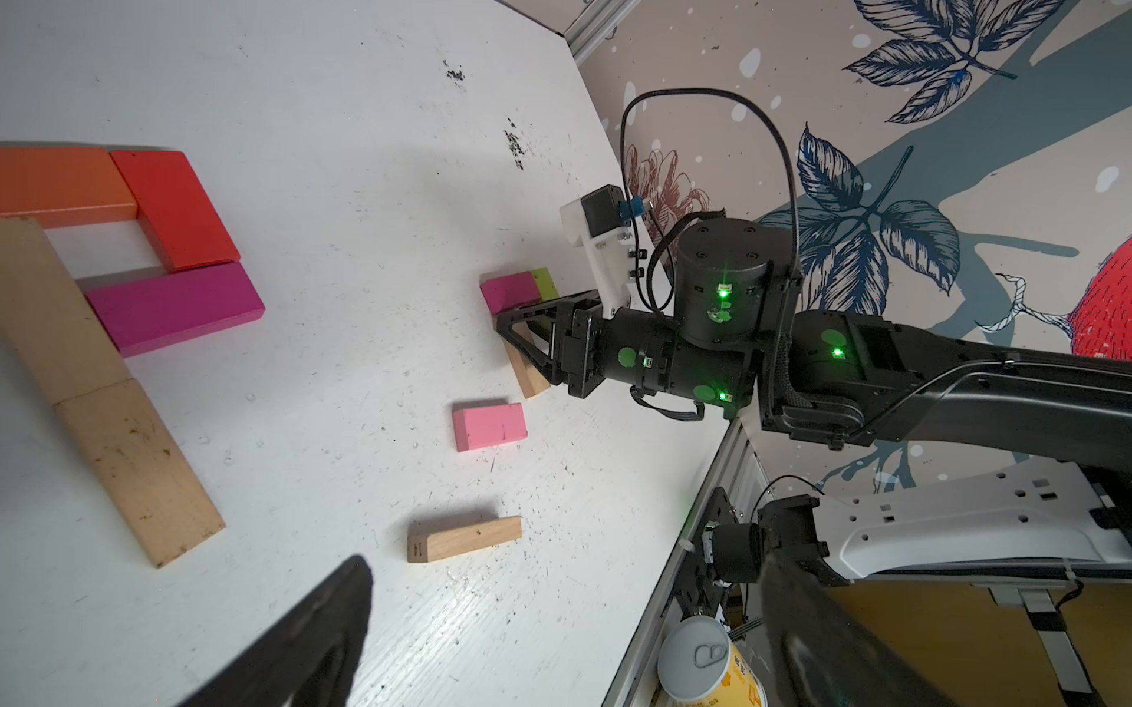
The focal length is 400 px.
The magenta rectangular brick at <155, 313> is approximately 3.1 centimeters in width.
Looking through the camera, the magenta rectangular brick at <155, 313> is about 18.9 centimeters away.
